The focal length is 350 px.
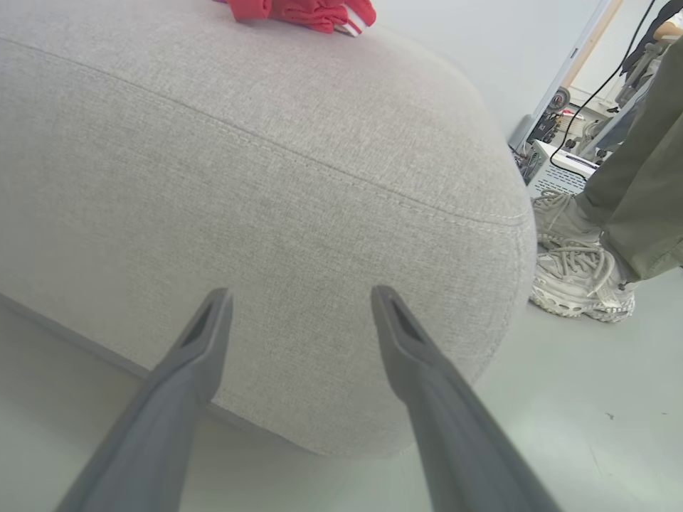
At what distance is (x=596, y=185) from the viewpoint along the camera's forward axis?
2.534 ft

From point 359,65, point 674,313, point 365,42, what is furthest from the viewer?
point 674,313

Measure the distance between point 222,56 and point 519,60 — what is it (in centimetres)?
123.6

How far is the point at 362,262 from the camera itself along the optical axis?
0.605ft

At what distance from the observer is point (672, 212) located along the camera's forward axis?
1.891 feet

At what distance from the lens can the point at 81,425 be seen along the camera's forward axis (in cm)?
31.4

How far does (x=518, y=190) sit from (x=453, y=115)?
0.066m

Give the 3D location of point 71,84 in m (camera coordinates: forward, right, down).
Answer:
(0.176, -0.152, -0.097)

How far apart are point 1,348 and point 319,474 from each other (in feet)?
1.202

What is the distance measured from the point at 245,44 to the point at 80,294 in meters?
0.213

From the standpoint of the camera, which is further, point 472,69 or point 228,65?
point 472,69

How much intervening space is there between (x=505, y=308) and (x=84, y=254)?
0.863ft

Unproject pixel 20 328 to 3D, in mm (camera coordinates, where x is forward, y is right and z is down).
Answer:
(352, -361, 83)

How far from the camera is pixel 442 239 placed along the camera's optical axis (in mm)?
187

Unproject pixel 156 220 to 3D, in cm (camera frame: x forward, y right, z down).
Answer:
(18.9, -10.5, -2.0)

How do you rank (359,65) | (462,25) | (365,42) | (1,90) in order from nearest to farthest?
1. (1,90)
2. (359,65)
3. (365,42)
4. (462,25)

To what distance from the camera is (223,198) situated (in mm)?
180

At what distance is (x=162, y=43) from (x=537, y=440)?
60.6 centimetres

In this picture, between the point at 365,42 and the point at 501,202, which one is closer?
the point at 501,202

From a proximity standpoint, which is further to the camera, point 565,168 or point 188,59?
point 565,168

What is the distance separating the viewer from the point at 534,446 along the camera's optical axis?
48.1 cm

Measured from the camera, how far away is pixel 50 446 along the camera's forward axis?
11.46 inches

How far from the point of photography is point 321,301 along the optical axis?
193mm
